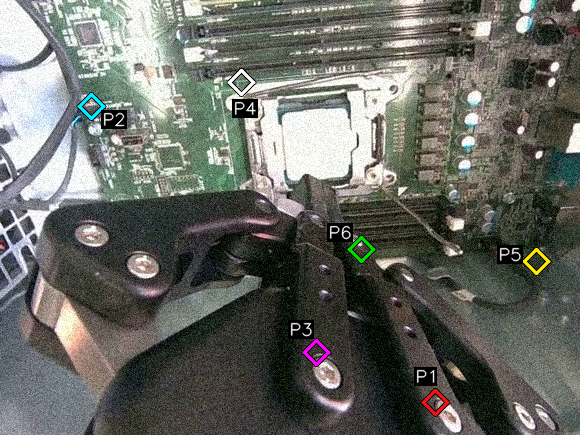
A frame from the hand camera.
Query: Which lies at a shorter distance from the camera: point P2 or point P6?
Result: point P6
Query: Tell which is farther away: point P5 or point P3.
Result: point P5
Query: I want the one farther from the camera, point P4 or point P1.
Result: point P4
